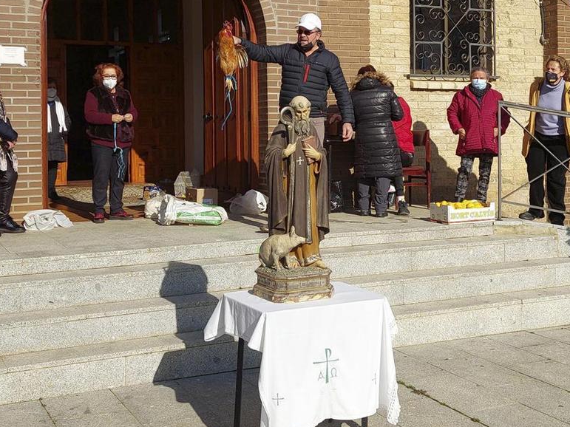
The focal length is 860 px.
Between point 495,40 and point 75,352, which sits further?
point 495,40

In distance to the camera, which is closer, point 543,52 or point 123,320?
point 123,320

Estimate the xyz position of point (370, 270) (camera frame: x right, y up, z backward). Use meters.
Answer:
(0.73, -0.48, -7.28)

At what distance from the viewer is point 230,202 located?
10001mm

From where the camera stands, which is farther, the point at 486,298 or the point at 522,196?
the point at 522,196

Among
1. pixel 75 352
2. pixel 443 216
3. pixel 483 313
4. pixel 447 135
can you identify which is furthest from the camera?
pixel 447 135

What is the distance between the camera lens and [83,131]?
1394 cm

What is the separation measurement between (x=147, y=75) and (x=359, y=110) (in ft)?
17.7

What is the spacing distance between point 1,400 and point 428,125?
7.22 m

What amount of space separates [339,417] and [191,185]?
783cm

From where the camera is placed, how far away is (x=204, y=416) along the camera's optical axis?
5001 millimetres

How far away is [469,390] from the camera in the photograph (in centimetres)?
545

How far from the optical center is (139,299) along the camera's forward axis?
6342 millimetres

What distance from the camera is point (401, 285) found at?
689cm

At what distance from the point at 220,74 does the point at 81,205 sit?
2467 mm

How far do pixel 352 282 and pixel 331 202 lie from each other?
2872 mm

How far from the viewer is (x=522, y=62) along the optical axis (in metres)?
11.7

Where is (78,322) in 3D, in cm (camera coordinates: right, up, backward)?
(-138, -73, -576)

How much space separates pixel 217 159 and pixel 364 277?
14.2ft

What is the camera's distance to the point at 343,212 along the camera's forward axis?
9798 mm

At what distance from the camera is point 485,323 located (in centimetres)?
684

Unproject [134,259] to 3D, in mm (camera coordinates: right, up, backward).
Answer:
(-1194, -366, -6818)

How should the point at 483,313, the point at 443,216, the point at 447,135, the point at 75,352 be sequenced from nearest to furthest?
the point at 75,352, the point at 483,313, the point at 443,216, the point at 447,135
